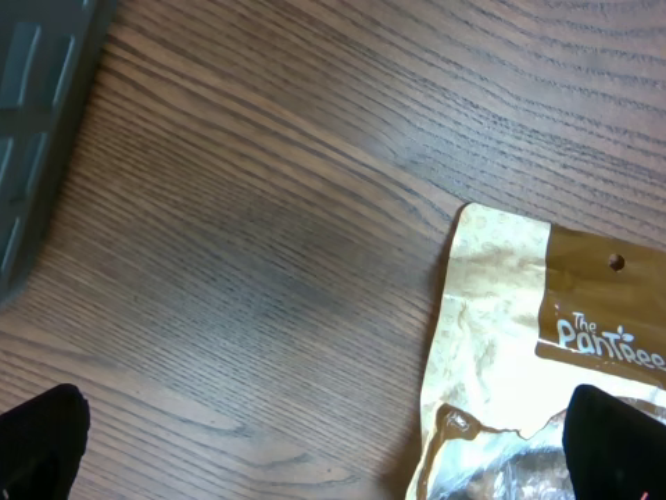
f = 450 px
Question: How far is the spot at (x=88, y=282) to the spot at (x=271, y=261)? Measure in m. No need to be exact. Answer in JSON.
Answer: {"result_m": 0.10}

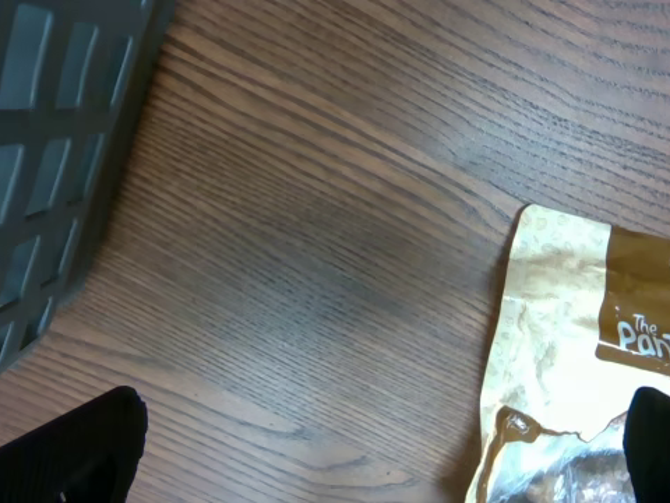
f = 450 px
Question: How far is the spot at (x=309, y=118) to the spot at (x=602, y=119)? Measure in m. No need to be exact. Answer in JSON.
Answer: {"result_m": 0.13}

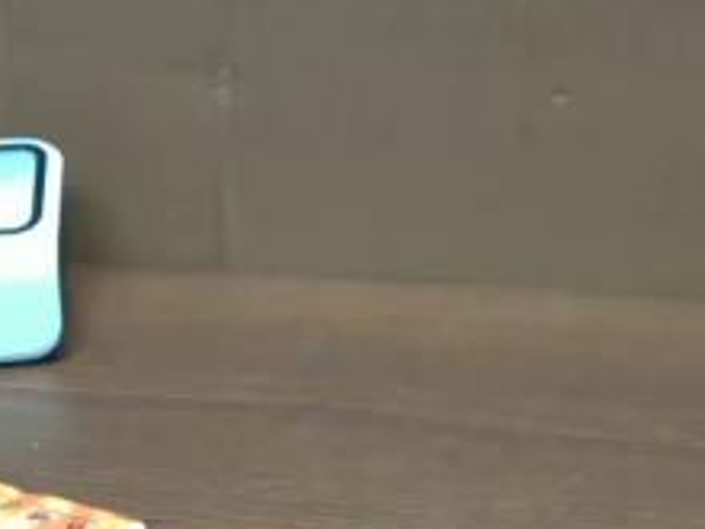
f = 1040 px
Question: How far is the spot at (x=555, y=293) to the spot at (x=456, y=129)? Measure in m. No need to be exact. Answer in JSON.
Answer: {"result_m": 0.11}

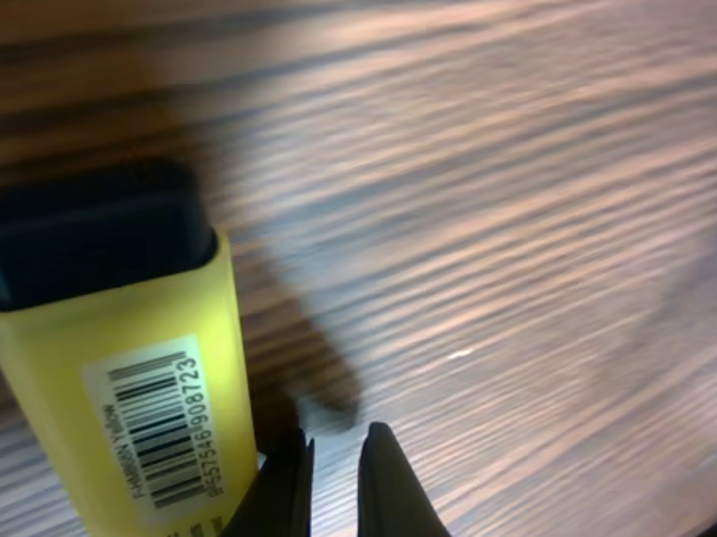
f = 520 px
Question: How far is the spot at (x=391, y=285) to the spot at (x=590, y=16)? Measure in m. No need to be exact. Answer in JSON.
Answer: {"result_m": 0.05}

